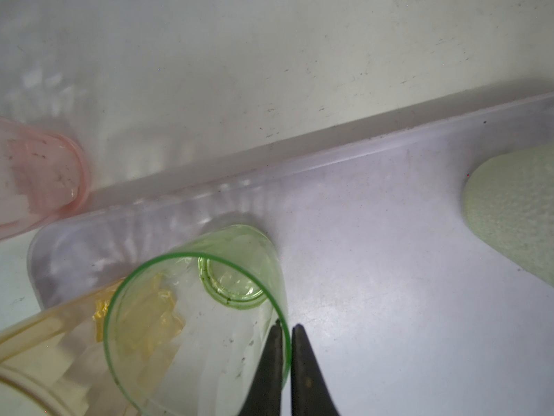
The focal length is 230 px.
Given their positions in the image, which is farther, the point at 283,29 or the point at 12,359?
the point at 283,29

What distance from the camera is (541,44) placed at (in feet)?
0.43

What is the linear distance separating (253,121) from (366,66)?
3.06 inches

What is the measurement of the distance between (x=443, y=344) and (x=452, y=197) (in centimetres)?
10.0

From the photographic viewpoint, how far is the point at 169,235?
0.17 m

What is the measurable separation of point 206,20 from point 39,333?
0.575ft

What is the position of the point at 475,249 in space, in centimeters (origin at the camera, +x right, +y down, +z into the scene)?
(13.3, 2.6, 15.2)

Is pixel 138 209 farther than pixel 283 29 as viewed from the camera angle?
Yes

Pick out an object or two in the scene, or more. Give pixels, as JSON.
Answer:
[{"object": "pale green glass", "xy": [205, 288]}]

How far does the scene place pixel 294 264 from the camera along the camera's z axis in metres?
0.17

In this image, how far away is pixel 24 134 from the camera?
13.0 centimetres

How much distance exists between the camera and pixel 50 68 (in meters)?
0.16

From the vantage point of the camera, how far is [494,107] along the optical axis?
131mm

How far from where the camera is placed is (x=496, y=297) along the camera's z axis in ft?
0.51

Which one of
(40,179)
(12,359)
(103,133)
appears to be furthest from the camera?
(103,133)

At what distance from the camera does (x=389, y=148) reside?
14.5 centimetres

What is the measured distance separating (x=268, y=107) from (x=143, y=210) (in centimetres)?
10.8

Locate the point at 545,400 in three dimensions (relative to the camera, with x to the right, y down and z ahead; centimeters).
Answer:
(19.6, 13.1, 16.6)
